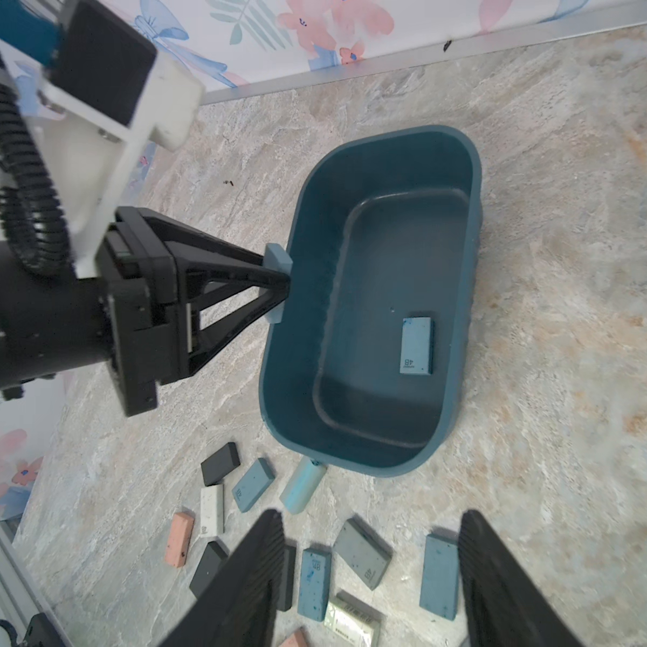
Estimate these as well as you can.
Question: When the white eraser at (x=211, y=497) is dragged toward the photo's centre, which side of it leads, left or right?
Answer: right

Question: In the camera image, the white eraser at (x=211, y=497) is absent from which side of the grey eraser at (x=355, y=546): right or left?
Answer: right

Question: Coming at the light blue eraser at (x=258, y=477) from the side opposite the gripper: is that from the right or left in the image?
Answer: left

